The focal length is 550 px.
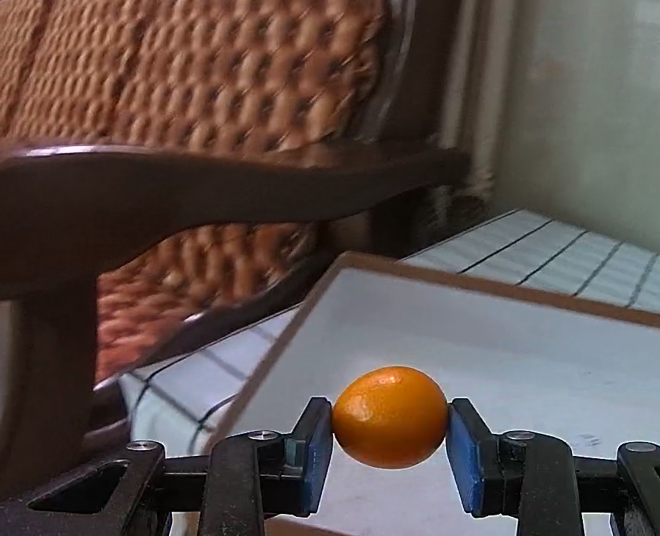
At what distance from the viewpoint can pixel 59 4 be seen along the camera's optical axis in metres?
1.081

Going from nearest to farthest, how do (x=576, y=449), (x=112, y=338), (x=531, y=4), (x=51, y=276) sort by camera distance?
(x=576, y=449) < (x=51, y=276) < (x=112, y=338) < (x=531, y=4)

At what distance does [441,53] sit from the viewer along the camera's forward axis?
64.8 cm

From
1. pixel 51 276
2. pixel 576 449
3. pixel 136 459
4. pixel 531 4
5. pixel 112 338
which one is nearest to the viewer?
pixel 136 459

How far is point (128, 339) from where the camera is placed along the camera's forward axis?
1.850 feet

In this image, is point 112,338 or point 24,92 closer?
point 112,338

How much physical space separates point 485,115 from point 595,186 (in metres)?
0.172

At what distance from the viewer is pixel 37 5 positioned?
1156 mm

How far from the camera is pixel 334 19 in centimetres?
60.9

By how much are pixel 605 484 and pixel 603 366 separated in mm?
257

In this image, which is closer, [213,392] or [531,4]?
[213,392]

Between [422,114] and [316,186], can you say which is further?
[422,114]

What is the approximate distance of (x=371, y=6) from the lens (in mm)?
587

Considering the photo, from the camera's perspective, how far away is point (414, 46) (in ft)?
1.955

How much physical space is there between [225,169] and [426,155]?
28.6 centimetres

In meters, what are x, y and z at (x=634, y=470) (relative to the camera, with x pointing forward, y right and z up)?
(0.079, 0.051, -0.035)

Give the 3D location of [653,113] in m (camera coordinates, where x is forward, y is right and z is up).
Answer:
(0.577, 0.396, 0.196)

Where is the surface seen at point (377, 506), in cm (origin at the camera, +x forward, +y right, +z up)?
(20.8, 1.8, -9.7)

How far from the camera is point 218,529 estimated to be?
0.232 feet

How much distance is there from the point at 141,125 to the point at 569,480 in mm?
841

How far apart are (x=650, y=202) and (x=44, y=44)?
1270 millimetres

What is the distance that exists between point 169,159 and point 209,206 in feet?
0.162

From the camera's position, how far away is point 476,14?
647 millimetres
